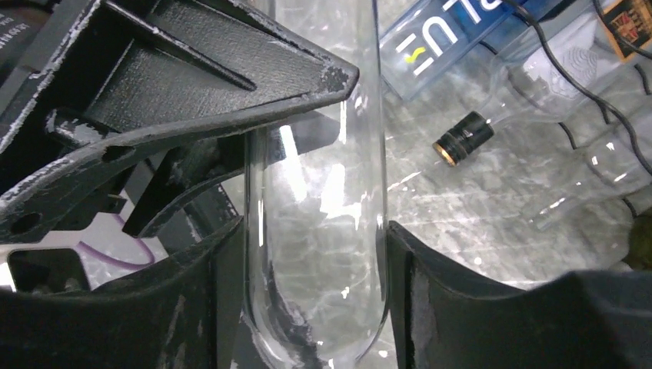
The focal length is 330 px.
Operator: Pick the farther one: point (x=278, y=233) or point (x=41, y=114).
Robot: point (x=278, y=233)
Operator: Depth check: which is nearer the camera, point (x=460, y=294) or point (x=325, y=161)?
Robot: point (x=460, y=294)
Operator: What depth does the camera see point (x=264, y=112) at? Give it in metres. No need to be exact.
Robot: 0.11 m
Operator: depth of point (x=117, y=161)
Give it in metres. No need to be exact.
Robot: 0.11 m
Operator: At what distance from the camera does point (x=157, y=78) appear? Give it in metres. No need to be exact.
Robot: 0.11 m
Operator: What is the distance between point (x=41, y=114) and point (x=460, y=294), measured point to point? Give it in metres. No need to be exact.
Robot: 0.12 m
